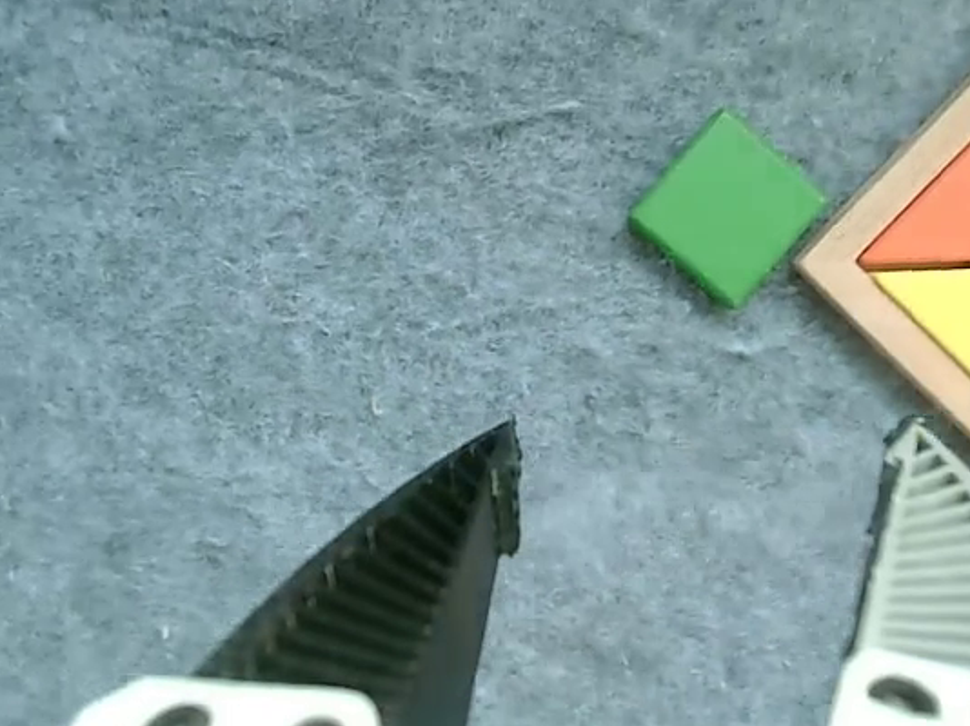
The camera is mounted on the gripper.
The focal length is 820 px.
- the green square at 727,206 width estimate: 36mm
- viewer distance to the grey tabletop at 257,164: 209mm
